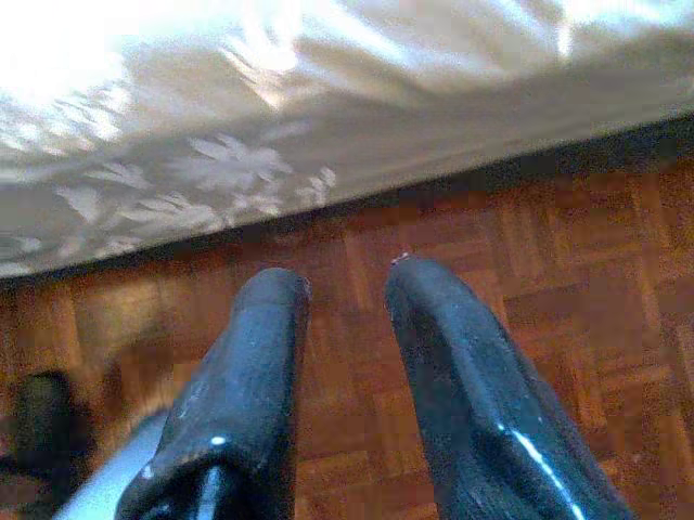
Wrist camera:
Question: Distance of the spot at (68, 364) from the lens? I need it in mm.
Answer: Roughly 670 mm.

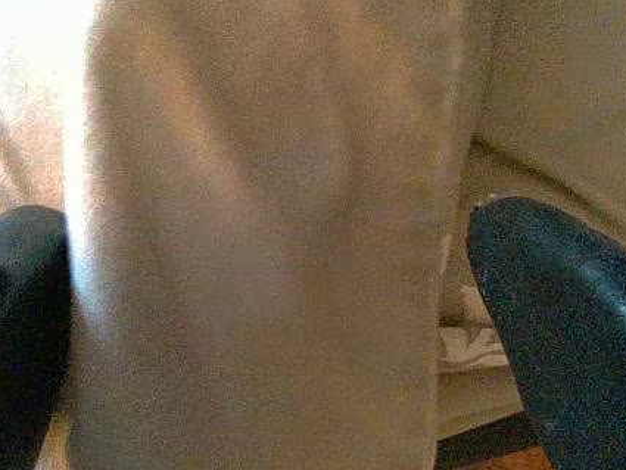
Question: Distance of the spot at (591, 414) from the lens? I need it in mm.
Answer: Roughly 71 mm.

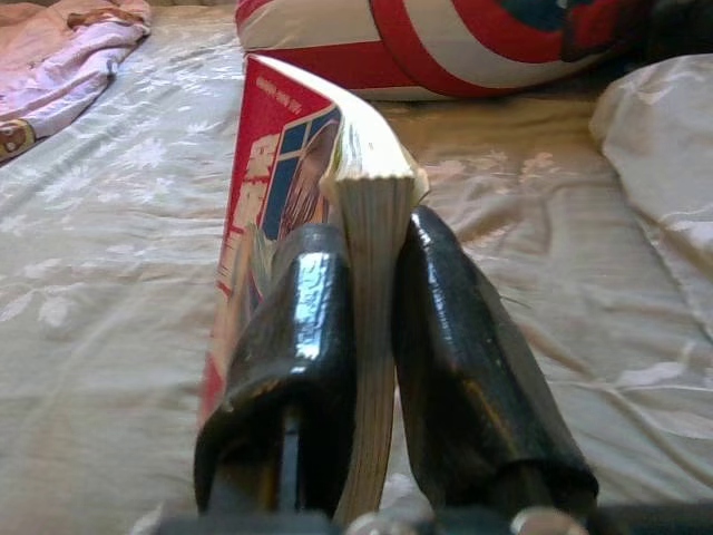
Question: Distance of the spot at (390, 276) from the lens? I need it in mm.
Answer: Roughly 78 mm.

